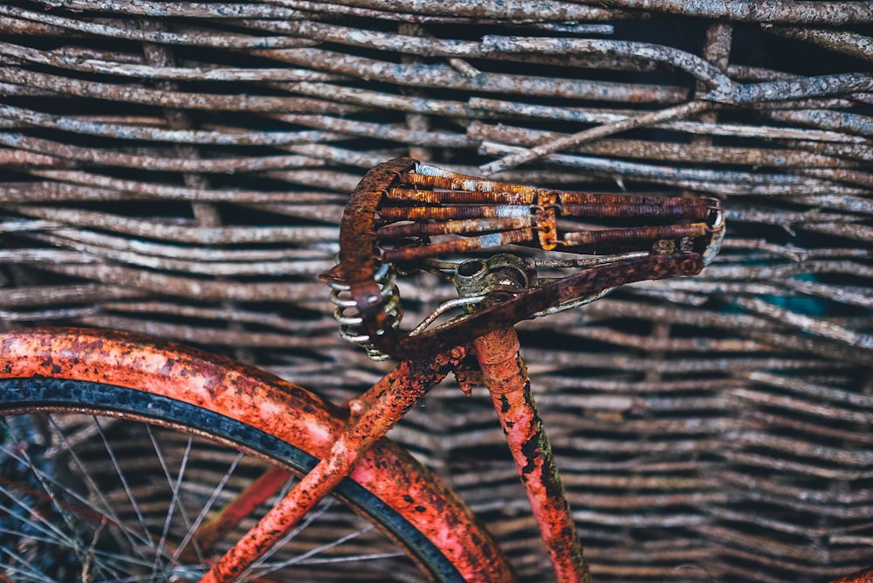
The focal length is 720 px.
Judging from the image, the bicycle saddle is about 27.8 centimeters long.
